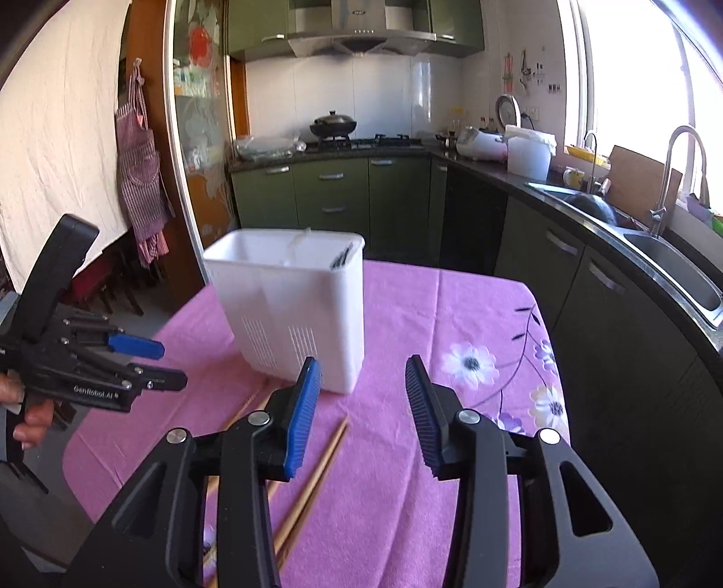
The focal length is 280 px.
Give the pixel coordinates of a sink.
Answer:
[669, 258]

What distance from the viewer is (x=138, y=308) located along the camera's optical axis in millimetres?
1556

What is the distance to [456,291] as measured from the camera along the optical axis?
0.437 m

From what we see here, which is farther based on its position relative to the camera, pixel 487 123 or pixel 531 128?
pixel 487 123

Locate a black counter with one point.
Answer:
[475,163]

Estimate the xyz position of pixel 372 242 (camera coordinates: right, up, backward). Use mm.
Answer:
(89, 389, -1901)

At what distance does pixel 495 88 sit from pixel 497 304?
183.4 centimetres

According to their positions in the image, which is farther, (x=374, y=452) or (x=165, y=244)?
(x=165, y=244)

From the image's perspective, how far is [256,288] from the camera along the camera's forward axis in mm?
221

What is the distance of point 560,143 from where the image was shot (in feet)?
3.282

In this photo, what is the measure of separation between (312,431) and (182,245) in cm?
132.3

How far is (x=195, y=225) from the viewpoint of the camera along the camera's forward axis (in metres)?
1.144

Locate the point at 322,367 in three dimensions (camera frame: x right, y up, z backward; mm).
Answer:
(-35, -66, -264)

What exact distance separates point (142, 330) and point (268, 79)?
203.8 centimetres

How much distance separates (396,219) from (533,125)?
43.95 inches

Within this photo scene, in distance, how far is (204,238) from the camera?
1.281m

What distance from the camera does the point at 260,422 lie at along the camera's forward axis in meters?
0.073

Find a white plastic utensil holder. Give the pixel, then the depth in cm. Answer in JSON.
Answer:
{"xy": [294, 308], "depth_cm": 22.3}

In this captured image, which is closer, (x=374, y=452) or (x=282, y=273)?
(x=282, y=273)

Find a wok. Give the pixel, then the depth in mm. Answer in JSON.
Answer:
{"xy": [332, 123], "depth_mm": 1526}

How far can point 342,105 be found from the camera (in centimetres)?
176.2
